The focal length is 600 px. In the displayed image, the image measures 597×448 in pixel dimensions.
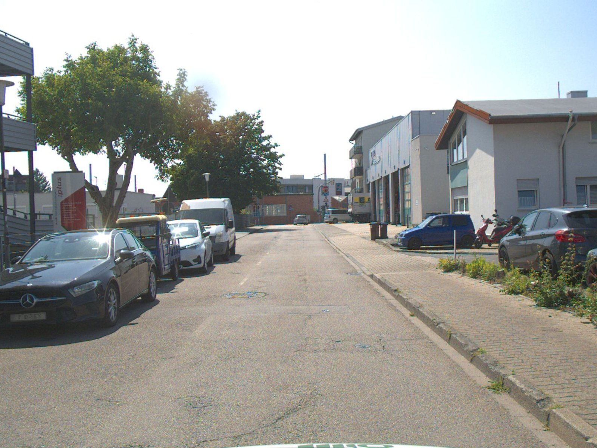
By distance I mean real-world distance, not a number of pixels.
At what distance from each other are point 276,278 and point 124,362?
899cm

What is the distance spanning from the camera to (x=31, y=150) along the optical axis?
24877 mm

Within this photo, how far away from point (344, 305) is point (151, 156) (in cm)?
2211

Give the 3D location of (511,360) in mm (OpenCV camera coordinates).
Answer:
(2080, 1265, 5842)

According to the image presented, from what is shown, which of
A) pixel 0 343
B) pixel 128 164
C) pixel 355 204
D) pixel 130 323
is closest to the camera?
pixel 0 343

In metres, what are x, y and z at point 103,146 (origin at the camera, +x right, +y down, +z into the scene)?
(-10.19, -3.85, 31.68)

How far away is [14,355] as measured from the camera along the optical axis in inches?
290

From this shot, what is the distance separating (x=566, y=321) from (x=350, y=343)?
2812 mm

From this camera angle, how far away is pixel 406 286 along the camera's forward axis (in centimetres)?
1245

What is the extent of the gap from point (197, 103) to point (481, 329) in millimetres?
24681

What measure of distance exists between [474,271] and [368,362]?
790 cm

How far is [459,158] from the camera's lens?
3467 centimetres

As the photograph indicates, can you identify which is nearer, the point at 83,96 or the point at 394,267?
the point at 394,267

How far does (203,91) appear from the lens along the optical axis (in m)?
30.1

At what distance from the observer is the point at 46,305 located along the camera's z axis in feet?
27.5

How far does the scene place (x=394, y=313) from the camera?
9687mm

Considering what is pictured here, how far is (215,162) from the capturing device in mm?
67942

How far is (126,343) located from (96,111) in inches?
833

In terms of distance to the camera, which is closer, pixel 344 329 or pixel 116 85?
pixel 344 329

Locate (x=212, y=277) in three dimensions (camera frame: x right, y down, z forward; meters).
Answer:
(-2.36, 1.39, 16.61)

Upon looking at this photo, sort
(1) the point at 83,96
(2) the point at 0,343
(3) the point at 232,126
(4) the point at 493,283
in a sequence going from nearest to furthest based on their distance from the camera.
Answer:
(2) the point at 0,343
(4) the point at 493,283
(1) the point at 83,96
(3) the point at 232,126

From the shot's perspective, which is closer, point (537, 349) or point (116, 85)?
point (537, 349)

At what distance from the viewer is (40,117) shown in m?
30.3
